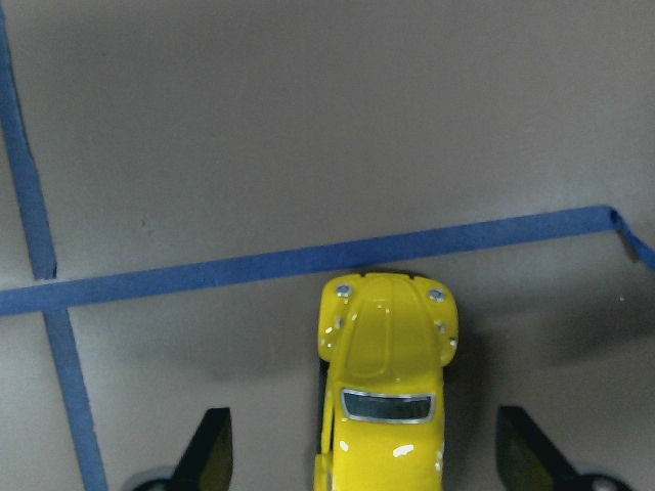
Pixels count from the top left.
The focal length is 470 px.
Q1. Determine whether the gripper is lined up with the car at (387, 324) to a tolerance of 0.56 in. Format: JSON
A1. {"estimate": false}

